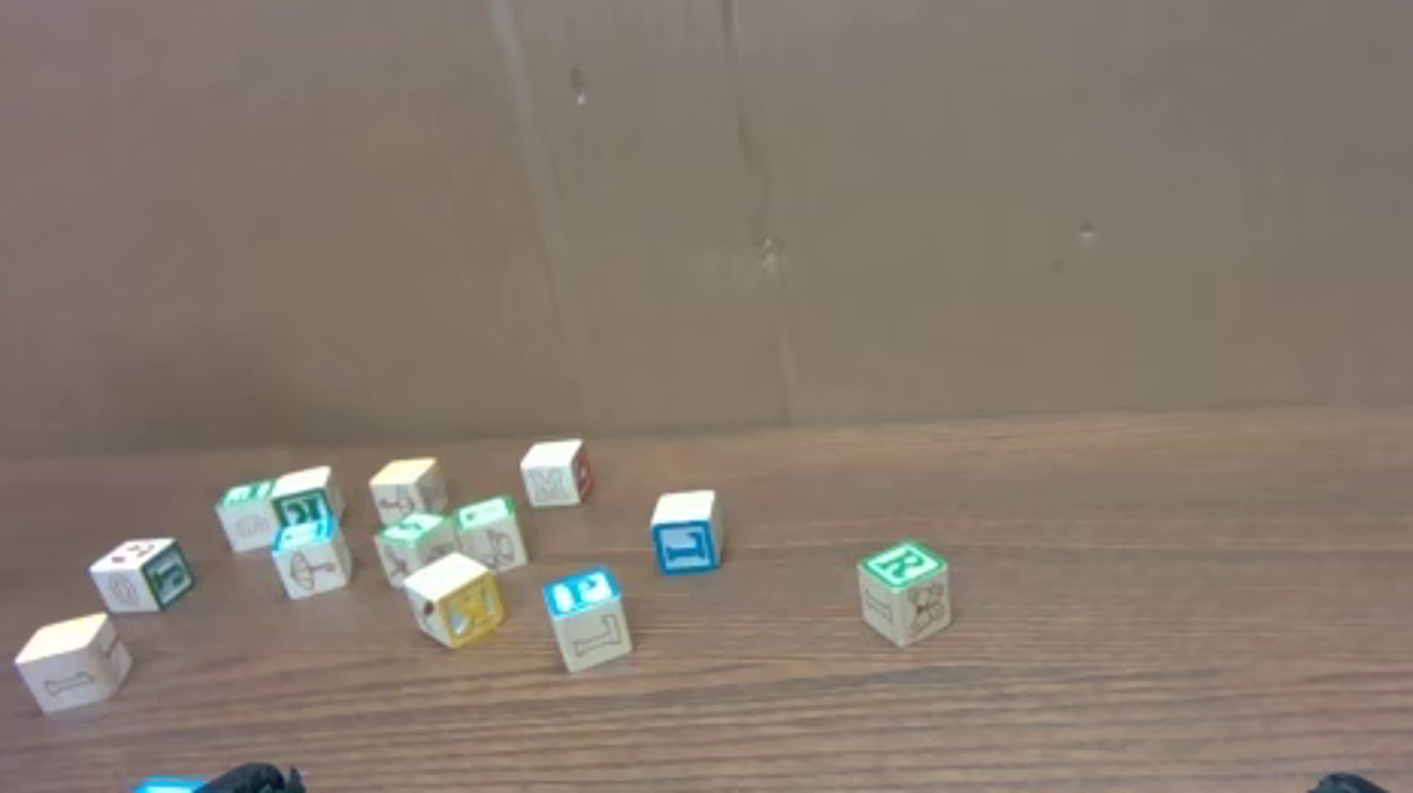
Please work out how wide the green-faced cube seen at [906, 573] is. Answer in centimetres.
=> about 3.5 centimetres
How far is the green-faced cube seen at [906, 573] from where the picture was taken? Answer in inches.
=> about 16.5 inches
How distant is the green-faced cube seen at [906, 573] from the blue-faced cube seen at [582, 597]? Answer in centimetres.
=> about 14.3 centimetres
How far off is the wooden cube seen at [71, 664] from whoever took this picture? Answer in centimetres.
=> about 44.8 centimetres
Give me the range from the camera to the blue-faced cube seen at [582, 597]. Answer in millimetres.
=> about 434 millimetres
